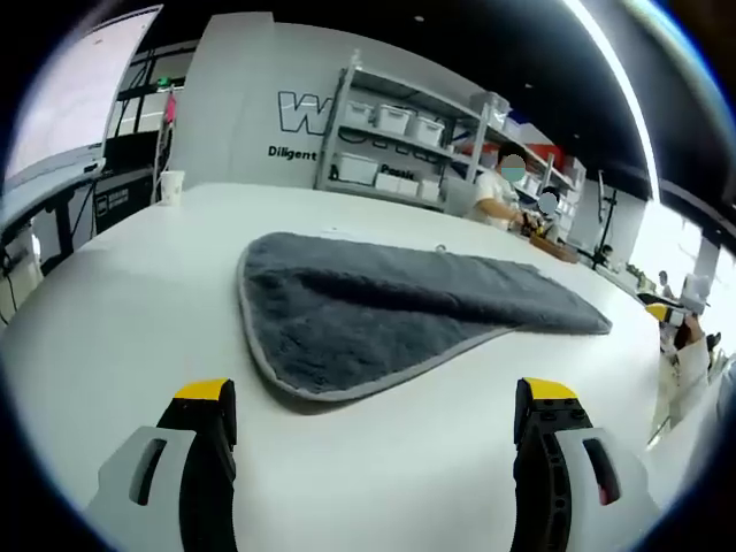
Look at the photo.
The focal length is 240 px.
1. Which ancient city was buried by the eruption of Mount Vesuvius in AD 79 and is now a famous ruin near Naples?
Pompeii
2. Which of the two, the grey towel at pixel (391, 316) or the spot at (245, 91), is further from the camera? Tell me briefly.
the spot at (245, 91)
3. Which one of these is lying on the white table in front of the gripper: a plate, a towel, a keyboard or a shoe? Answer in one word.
Towel
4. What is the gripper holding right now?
Nothing, it's empty
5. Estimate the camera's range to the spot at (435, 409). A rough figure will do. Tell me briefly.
I'd estimate 6 in.
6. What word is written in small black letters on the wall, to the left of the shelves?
Diligent
